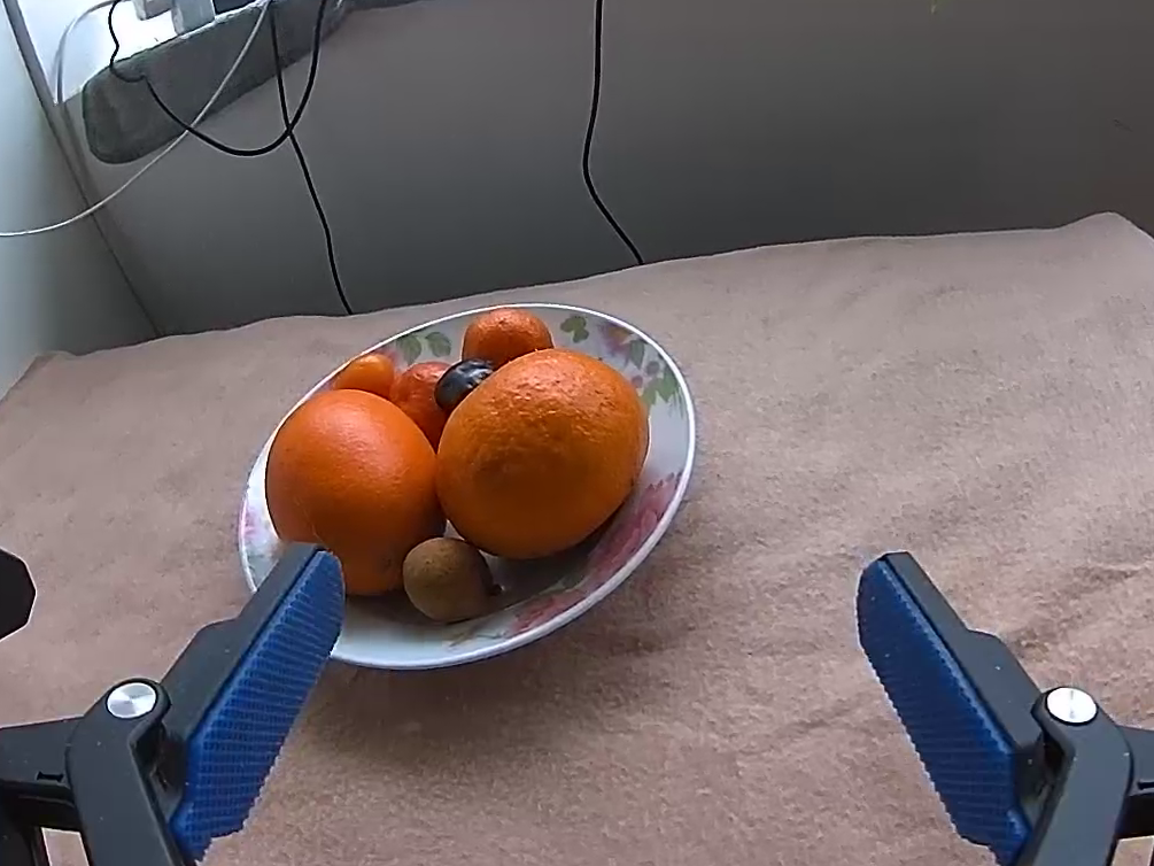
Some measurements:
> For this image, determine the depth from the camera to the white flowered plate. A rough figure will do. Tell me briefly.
21 centimetres from the camera.
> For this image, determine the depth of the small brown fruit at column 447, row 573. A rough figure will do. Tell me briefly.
20 centimetres from the camera.
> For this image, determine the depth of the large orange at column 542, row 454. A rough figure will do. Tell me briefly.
20 centimetres from the camera.
